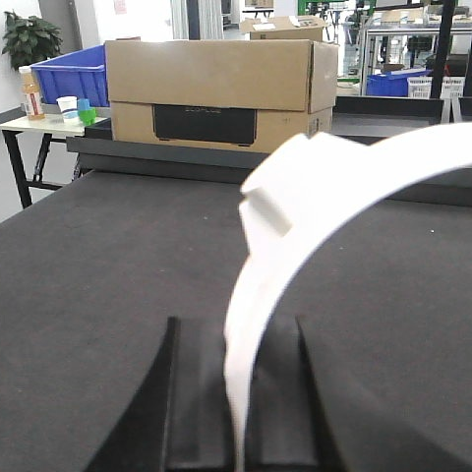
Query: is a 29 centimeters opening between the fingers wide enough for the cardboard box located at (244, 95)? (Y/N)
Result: Y.
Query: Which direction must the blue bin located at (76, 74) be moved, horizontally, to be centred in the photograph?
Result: right
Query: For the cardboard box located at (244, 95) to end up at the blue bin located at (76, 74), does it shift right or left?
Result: left
